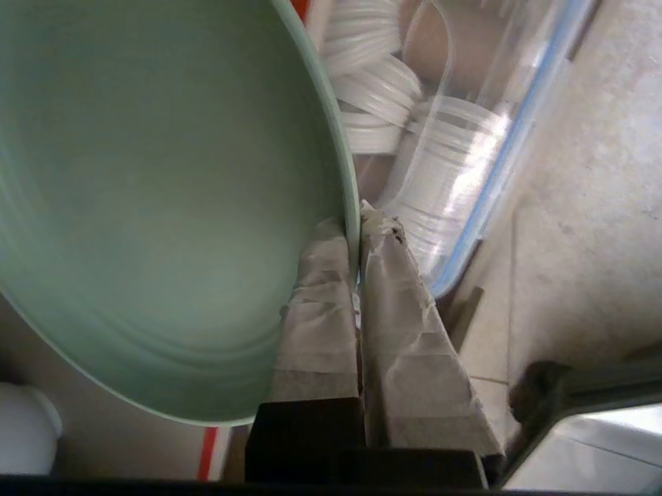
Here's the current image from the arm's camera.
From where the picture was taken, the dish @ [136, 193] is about 0.187 metres away.
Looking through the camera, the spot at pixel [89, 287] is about 0.196 metres away.
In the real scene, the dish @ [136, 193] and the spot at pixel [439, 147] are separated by 0.251 metres, point to point.
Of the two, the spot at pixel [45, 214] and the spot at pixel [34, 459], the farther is the spot at pixel [34, 459].
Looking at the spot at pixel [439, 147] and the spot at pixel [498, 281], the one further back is the spot at pixel [498, 281].
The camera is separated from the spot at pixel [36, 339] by 0.340 metres.
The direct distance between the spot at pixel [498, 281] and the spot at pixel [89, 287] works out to 0.612 metres.
